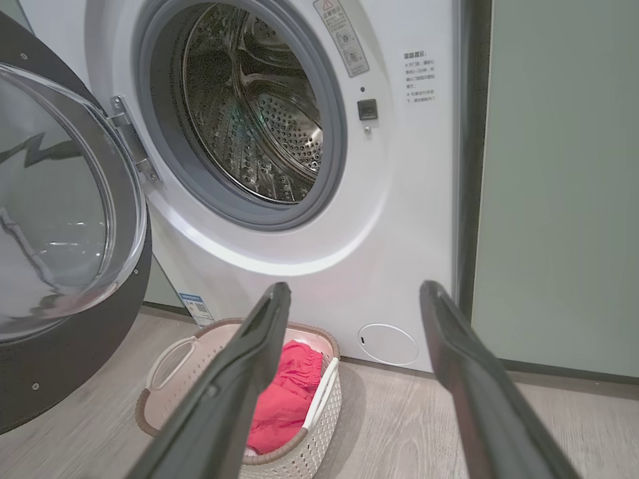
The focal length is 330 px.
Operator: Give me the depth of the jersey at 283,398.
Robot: around 47.8 cm
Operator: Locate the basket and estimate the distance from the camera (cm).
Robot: 172,359, 58.9 cm
